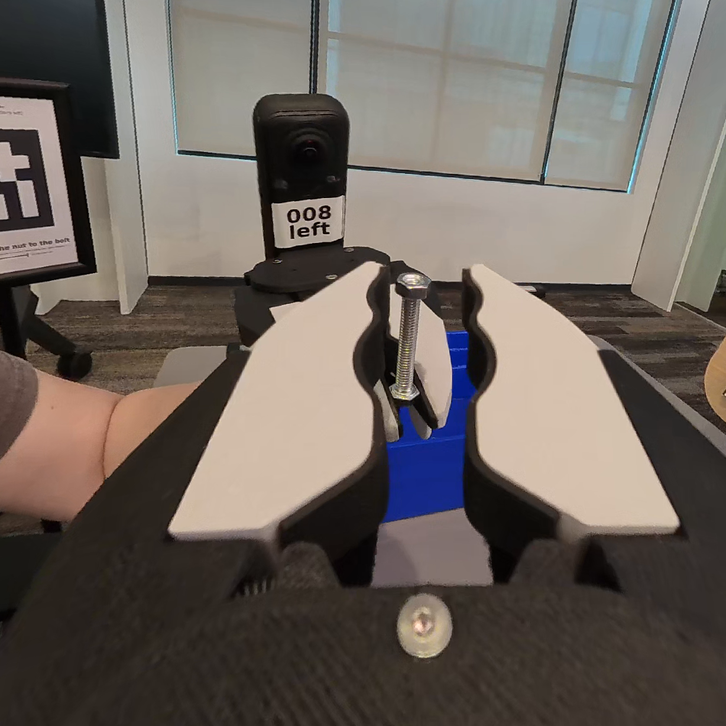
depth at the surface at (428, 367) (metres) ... 0.17
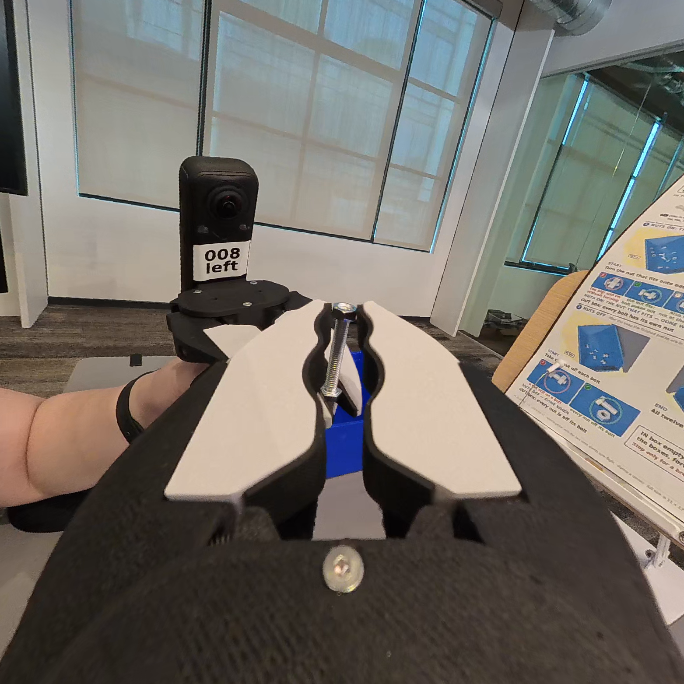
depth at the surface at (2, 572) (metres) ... 0.33
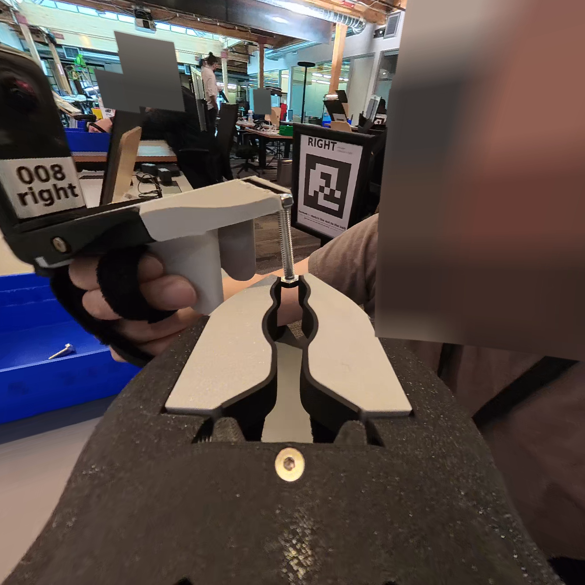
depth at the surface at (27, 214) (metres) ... 0.14
